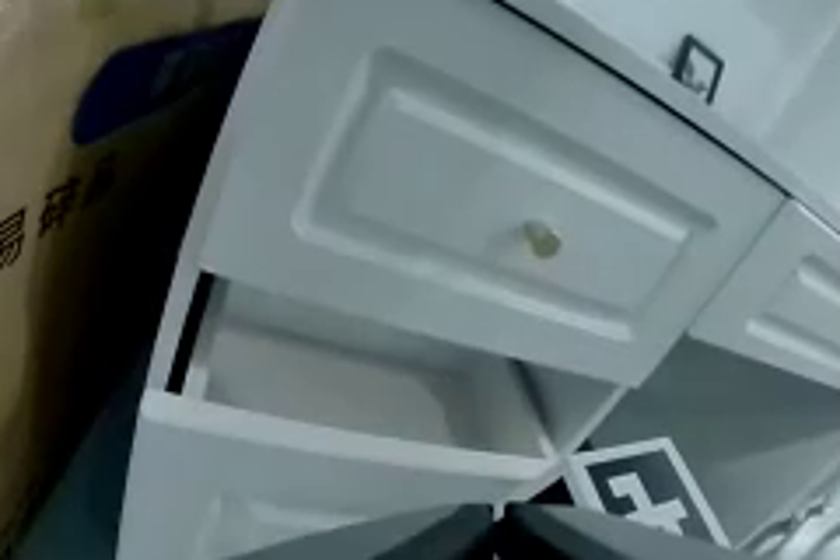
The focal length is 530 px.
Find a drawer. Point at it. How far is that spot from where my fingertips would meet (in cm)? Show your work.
Where the fingertips would meet: pixel (539, 489), depth ≈ 11.0 cm
Drawer: pixel (425, 166), depth ≈ 31.3 cm
Forward = object depth - fingertip depth = 31.3 - 11.0 = 20.3 cm
Right of the fingertips ≈ -5.5 cm
Down from the fingertips ≈ -10.2 cm
Distance = √(forward² + right² + down²) = √(20.3² + (-5.5)² + (-10.2)²) = 23.4 cm
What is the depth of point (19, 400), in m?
0.334
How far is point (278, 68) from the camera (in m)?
0.260
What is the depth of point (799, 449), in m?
0.878
